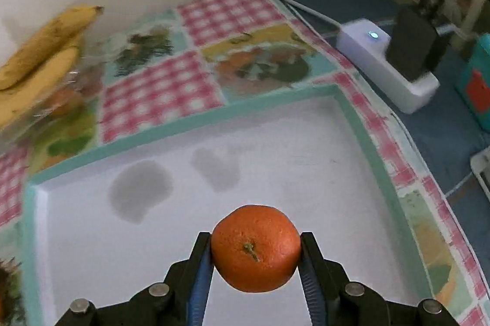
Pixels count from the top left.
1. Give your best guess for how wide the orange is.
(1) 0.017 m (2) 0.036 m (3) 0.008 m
(2) 0.036 m
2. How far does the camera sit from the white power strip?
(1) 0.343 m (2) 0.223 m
(2) 0.223 m
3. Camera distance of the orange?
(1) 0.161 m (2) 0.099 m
(2) 0.099 m
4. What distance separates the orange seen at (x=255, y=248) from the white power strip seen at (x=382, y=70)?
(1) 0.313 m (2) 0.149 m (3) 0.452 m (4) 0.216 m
(4) 0.216 m
